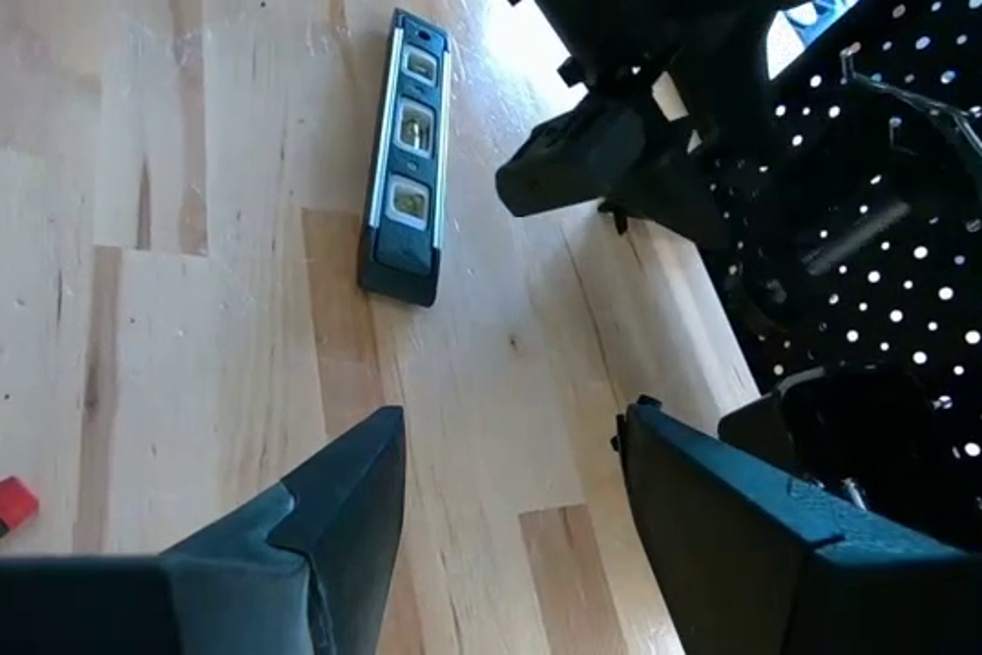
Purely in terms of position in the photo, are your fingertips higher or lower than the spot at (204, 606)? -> higher
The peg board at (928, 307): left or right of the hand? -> right
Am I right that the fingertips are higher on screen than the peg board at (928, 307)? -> no
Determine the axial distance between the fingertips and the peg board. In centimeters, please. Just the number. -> 19.9
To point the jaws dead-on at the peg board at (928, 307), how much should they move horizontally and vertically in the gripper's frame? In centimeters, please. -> 23.6 to the right, 4.3 down
